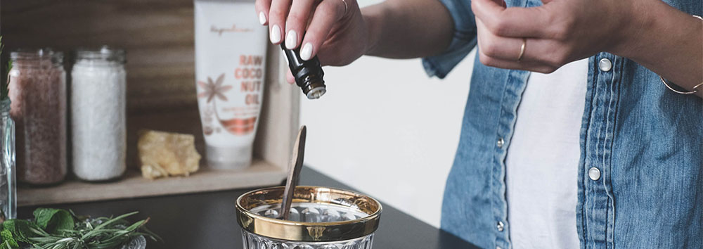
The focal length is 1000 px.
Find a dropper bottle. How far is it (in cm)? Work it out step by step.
Pixel: (306, 73)
Opposite edges: (282, 43), (322, 95)
Apparent span = √((322 - 282)² + (95 - 43)²) = 66 px
Physical span ≈ 4.8 cm
Depth = focal length · physical span / apparent span = 1000 · 4.8 / 66 = 72.7 cm
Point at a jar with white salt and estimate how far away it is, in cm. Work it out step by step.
Pixel: (99, 114)
Opposite edges: (98, 180), (100, 48)
Apparent span = √((100 - 98)² + (180 - 48)²) = 132 px
Physical span ≈ 12.9 cm
Depth = focal length · physical span / apparent span = 1000 · 12.9 / 132 = 97.7 cm
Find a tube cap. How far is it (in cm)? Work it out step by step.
Pixel: (228, 157)
Opposite edges: (205, 157), (251, 157)
Apparent span = 251 - 205 = 46 px
Physical span ≈ 4.9 cm
Depth = focal length · physical span / apparent span = 1000 · 4.9 / 46 = 106.5 cm
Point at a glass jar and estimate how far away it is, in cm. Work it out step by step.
Pixel: (39, 115)
Opposite edges: (36, 50), (43, 183)
Apparent span = √((43 - 36)² + (183 - 50)²) = 133 px
Physical span ≈ 12.6 cm
Depth = focal length · physical span / apparent span = 1000 · 12.6 / 133 = 94.7 cm
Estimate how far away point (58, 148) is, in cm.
96.1
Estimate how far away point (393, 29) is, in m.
0.930
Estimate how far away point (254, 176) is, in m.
1.073
